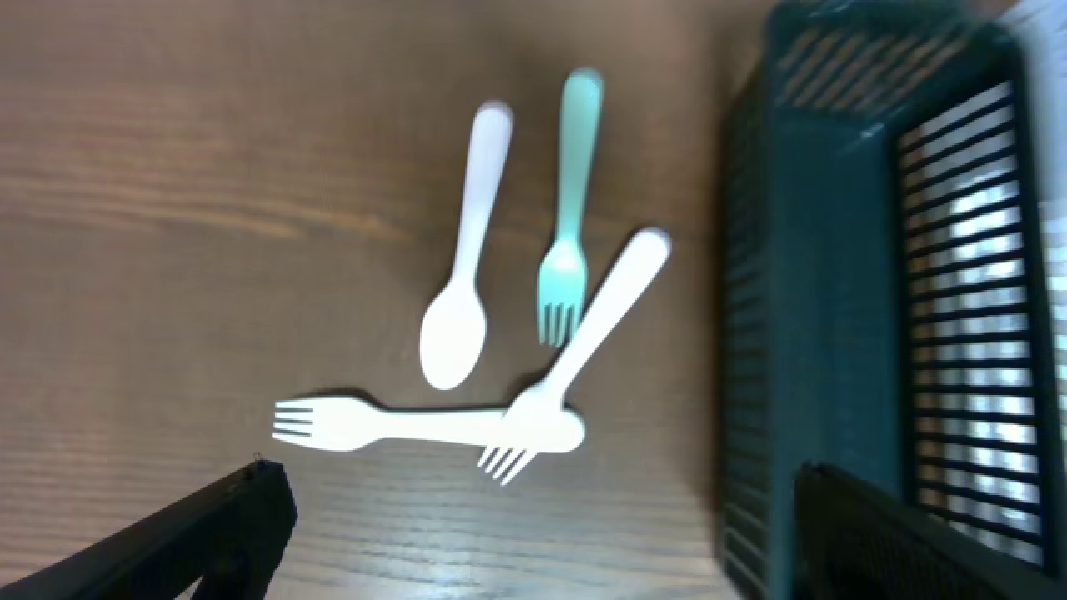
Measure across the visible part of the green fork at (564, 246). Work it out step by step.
Actual size: about 16.1 cm
Opposite edges: (556, 346), (580, 68)
Size in pixels = sqrt((580 - 556)^2 + (346 - 68)^2) = 279 px
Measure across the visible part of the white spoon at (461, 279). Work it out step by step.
Actual size: about 16.4 cm
Opposite edges: (443, 389), (491, 102)
Size in pixels = sqrt((491 - 443)^2 + (389 - 102)^2) = 291 px
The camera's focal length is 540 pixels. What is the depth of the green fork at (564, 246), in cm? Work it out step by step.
Depth = focal length * actual size / size in pixels = 540 * 16.1 / 279 = 31.2 cm
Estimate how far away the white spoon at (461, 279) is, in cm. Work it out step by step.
Depth = focal length * actual size / size in pixels = 540 * 16.4 / 291 = 30.4 cm
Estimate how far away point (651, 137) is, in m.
0.317
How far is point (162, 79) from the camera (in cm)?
30.0
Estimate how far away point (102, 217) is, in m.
0.287
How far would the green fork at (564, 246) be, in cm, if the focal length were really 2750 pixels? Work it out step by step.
Depth = focal length * actual size / size in pixels = 2750 * 16.1 / 279 = 158.7 cm
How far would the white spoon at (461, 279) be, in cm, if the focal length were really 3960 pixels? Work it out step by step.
Depth = focal length * actual size / size in pixels = 3960 * 16.4 / 291 = 223.2 cm
